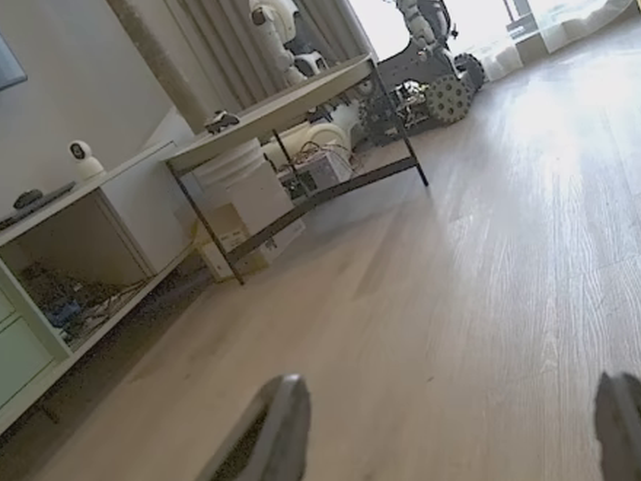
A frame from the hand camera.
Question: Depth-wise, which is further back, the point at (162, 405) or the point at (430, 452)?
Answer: The point at (162, 405).

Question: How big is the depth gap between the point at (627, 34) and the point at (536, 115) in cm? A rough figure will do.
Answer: ~45 cm.

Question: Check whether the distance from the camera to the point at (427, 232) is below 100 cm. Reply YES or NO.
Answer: NO.

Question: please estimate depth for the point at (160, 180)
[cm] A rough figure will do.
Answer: ~255 cm.

